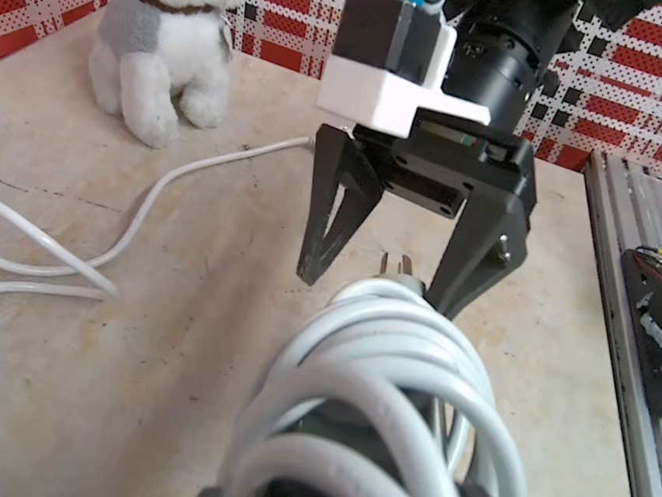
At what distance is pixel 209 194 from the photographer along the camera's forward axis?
517mm

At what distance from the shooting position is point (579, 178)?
0.68 m

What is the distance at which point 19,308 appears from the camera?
391 mm

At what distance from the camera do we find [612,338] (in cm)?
49.8

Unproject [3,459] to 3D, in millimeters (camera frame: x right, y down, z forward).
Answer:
(-195, 117, 321)

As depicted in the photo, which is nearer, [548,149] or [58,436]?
[58,436]

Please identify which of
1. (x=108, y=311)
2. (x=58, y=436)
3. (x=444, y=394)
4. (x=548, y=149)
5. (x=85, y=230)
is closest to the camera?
(x=444, y=394)

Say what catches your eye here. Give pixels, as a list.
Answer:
- white cord (389, 387)

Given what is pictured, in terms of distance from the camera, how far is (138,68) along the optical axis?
0.51 metres

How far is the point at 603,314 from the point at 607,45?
343 millimetres

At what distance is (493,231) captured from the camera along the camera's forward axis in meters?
0.24

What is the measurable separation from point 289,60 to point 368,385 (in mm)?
771

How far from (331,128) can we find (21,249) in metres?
0.30

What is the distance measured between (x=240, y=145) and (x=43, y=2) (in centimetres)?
35.7

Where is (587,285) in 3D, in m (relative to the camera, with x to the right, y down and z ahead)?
(0.266, 0.034, 0.540)

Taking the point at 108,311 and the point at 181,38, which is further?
the point at 181,38

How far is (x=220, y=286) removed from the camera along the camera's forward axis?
17.41 inches

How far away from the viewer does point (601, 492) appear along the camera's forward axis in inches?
15.28
